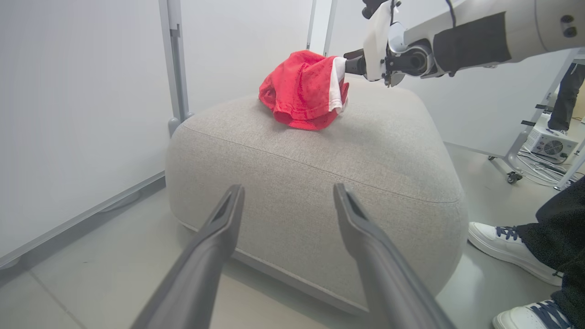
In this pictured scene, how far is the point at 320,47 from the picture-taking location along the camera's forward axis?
140.6 centimetres

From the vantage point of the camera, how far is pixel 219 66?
0.846m

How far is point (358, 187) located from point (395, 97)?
0.490 m

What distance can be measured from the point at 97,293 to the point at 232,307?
0.284 meters

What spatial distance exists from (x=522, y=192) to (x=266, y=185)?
4.334 ft

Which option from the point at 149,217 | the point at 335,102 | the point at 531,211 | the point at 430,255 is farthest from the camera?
the point at 531,211

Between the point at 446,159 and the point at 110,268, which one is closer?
the point at 446,159

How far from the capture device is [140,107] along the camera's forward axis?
607mm

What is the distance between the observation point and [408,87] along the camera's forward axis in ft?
4.152

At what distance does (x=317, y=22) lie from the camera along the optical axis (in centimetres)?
135.2

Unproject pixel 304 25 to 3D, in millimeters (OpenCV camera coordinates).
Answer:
(83, -838, 1395)

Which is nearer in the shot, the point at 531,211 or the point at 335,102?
the point at 335,102

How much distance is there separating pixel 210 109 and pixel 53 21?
32.0cm

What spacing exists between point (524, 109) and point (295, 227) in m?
1.420

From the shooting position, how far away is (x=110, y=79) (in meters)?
0.514

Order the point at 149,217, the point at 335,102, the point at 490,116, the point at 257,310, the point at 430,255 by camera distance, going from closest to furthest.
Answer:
the point at 430,255 < the point at 335,102 < the point at 257,310 < the point at 149,217 < the point at 490,116

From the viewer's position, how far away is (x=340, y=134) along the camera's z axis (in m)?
0.388

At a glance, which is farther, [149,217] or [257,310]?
[149,217]

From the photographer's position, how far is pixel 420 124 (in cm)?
50.1

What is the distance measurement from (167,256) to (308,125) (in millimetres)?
470

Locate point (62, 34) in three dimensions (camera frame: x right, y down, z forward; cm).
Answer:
(-43.7, -23.9, 40.3)

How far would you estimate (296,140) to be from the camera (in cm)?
36.9

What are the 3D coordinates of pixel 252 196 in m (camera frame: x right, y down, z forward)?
(-0.063, 0.061, 0.368)
